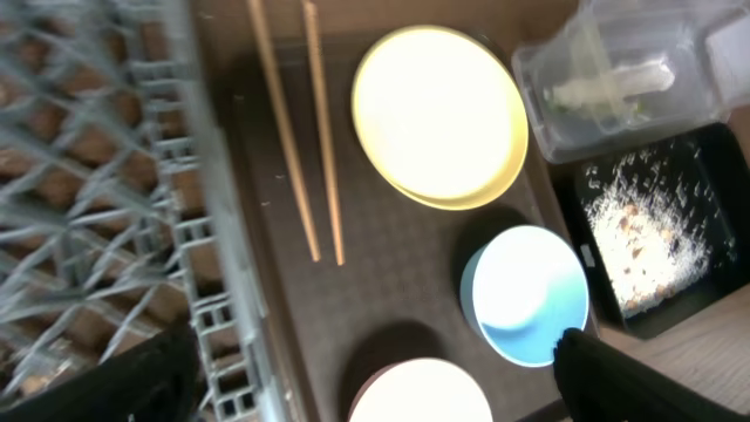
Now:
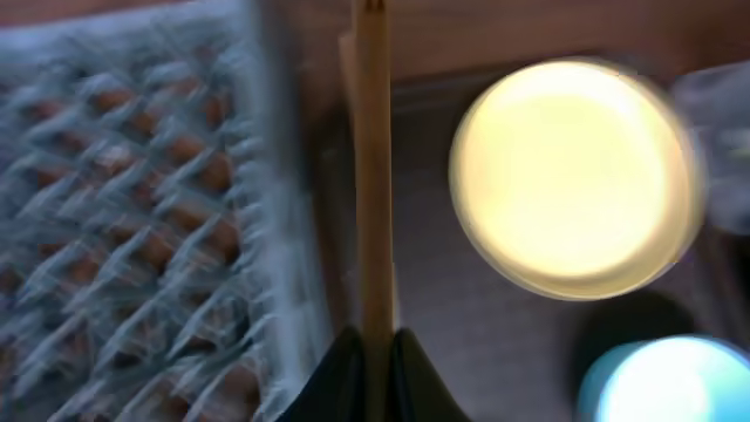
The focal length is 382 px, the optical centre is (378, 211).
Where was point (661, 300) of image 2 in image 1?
[512, 213]
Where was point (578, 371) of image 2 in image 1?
[457, 268]
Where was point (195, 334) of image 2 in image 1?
[114, 262]
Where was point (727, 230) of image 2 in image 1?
[549, 160]
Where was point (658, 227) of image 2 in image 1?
[505, 158]
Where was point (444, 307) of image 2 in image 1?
[352, 226]
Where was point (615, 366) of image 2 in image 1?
[481, 255]
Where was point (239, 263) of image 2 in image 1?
[159, 192]
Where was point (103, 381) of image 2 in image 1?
[5, 319]
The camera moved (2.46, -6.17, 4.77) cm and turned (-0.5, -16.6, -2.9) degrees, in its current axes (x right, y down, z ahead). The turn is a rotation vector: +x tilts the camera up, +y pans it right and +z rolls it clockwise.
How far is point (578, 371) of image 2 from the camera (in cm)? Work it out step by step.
Match in image 1: (457, 268)
Lens distortion: small
Without the rotation = (457, 268) rotated by (0.5, 16.6, 2.9) degrees = (580, 278)
Parallax in y = 278 - 371 = -93 px
Pixels from centre = 278 - 211 = 67 px
Depth = (focal length * move down - pixels from centre * move ahead) / parallax = (382 * (-6.17) - 67 * 4.77) / (-93) = (-2356.94 - 319.59) / (-93) = -2676.53 / (-93) = 28.8 cm
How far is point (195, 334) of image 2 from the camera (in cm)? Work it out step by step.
Match in image 1: (114, 262)
Lens distortion: small
Without the rotation = (114, 262) rotated by (0.5, 16.6, 2.9) degrees = (252, 243)
Parallax in y = 243 - 334 = -91 px
Pixels from centre = 243 - 211 = 32 px
Depth = (focal length * move down - pixels from centre * move ahead) / parallax = (382 * (-6.17) - 32 * 4.77) / (-91) = (-2356.94 - 152.64) / (-91) = -2509.58 / (-91) = 27.6 cm
